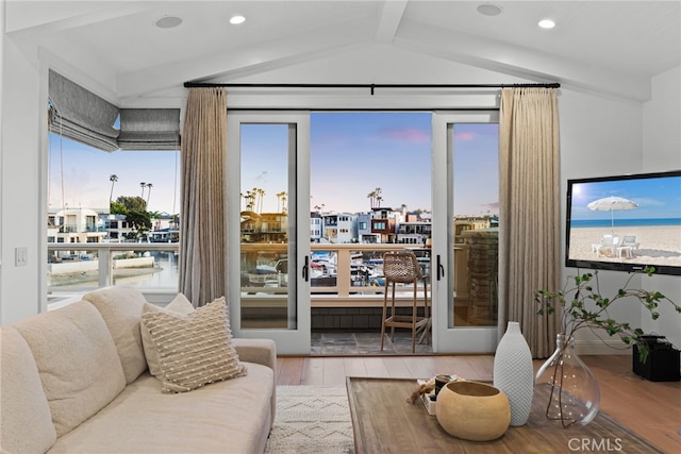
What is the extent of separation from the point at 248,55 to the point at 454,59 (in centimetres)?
197

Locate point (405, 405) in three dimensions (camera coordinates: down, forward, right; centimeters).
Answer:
(84, 246, 31)

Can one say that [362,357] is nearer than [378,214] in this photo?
Yes

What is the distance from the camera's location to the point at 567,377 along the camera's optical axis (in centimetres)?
231

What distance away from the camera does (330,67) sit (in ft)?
16.7

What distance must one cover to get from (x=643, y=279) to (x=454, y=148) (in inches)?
86.7

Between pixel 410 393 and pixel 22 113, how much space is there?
2908 mm

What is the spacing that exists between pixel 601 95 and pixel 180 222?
4.25 meters

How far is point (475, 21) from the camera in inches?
180

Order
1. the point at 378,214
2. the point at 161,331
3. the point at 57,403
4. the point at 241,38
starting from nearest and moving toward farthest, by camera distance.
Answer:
the point at 57,403 < the point at 161,331 < the point at 241,38 < the point at 378,214

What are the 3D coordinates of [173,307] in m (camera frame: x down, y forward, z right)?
(0.48, 3.12, -0.99)

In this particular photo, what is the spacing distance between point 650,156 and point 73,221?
17.4 feet

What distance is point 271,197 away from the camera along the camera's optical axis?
5.15 meters

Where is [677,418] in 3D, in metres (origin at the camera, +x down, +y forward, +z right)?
(1.27, 3.48, 2.23)

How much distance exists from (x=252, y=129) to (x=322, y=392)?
2596mm

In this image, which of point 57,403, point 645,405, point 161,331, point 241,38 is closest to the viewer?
point 57,403

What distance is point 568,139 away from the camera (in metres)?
5.12

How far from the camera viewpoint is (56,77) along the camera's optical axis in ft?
12.7

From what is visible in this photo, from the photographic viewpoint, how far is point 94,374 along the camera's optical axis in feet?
7.42

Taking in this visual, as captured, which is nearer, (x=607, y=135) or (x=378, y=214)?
(x=607, y=135)

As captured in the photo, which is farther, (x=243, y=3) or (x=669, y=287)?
(x=669, y=287)

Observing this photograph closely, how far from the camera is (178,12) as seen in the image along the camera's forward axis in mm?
3891

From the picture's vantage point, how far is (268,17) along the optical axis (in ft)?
14.4
